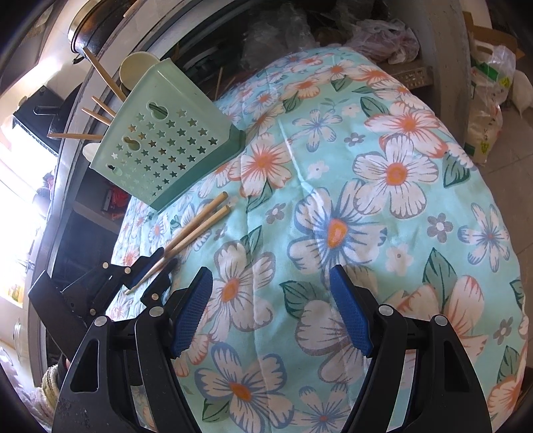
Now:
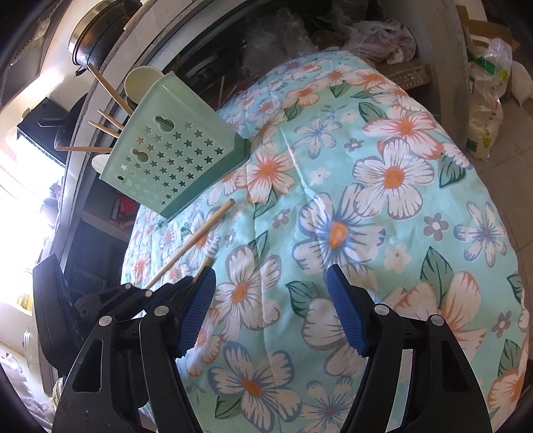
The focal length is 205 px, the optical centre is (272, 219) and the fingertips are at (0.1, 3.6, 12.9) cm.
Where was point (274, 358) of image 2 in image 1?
[265, 362]
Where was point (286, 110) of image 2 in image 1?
[284, 101]
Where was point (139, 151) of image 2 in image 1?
[131, 139]
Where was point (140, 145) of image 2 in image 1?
[132, 132]
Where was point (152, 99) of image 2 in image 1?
[146, 84]
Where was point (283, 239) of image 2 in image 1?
[278, 236]
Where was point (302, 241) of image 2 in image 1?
[298, 239]
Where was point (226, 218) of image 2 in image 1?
[217, 211]
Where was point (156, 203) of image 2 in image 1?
[146, 194]
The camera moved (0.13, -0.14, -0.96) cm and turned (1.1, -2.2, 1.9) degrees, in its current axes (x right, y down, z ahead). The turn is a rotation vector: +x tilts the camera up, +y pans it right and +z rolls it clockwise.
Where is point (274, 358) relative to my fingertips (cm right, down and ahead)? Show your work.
Same point in image 1: (265, 362)
Lens distortion: noticeable, but triangulation still works here
Corrected for the turn = (265, 362) rotated by (-1.1, 2.2, -1.9) degrees = (278, 368)
Parallax in y = 368 − 358 = 10 px
Pixels from centre = 368 − 219 = 149 px
Depth = (focal length × move down − pixels from centre × move ahead) / parallax = (205 × (-0.14) − 149 × (-0.96)) / 10 = (-28.7 − (-143.04)) / 10 = 114.34 / 10 = 11.4 cm
Right of the camera ≈ 0.1 cm
Down from the camera ≈ 9.3 cm
Offset = (right, down, depth) − fingertips = (0.1, 9.3, 11.4) − (0.1, 3.6, 12.9) = (0.0, 5.7, -1.5) cm
Would the fingertips close on that exact spot? no
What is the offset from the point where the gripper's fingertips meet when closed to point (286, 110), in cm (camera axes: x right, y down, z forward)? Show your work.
Same point in image 1: (284, 101)
Lens distortion: too large to triangulate
Estimated depth ≈ 21.3 cm
Right of the camera ≈ 1.6 cm
Down from the camera ≈ -12.6 cm
Offset = (right, down, depth) − fingertips = (1.6, -12.6, 21.3) − (0.1, 3.6, 12.9) = (1.5, -16.2, 8.4) cm
Would the fingertips close on that exact spot? no
